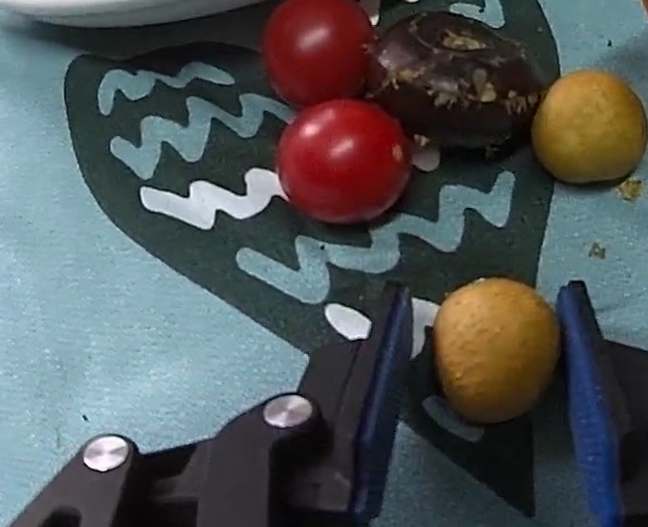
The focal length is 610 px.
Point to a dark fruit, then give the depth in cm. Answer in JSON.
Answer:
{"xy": [457, 88], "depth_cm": 12.6}

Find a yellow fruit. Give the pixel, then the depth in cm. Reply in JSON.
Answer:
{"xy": [588, 125], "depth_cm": 12.0}

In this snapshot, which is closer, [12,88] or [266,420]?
[266,420]

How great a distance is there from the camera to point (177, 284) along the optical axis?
0.478 ft

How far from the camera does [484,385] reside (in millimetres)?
106

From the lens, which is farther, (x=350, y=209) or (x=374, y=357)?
(x=350, y=209)

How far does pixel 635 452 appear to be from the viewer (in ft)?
0.240

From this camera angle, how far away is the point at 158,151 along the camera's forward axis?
154 millimetres

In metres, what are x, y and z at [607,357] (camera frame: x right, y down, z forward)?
(0.045, 0.017, 0.091)

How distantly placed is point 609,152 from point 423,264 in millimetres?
48

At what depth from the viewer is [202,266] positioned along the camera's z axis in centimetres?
14.6

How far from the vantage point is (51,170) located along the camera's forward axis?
0.539ft

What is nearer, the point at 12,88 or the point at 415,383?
the point at 415,383

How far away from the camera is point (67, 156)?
165mm

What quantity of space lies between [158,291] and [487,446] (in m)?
0.082

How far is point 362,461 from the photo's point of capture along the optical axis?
8.2 cm

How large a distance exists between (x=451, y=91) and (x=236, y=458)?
0.088 meters

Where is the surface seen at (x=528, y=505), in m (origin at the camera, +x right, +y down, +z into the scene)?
(0.037, 0.050, 0.110)

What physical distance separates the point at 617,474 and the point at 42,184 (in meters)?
0.158

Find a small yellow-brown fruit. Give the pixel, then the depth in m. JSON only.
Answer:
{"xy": [497, 349], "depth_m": 0.105}
